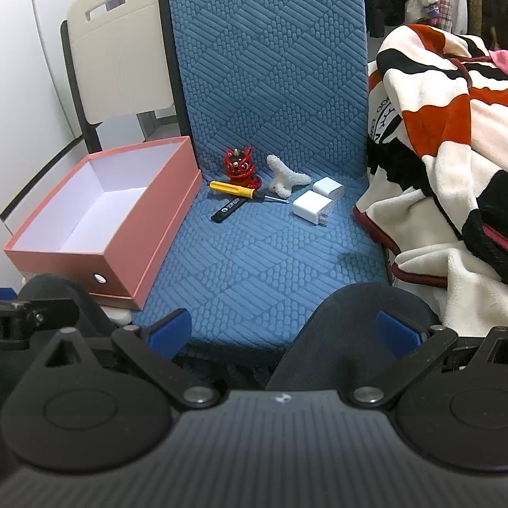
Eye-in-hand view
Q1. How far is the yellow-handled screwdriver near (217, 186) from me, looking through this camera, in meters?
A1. Around 0.554 m

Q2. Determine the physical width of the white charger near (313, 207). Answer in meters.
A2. Around 0.062 m

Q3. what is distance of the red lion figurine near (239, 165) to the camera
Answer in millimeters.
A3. Around 532 mm

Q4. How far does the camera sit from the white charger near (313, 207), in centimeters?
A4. Around 47.9 cm

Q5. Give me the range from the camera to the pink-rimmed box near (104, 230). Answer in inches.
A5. Around 21.2 in

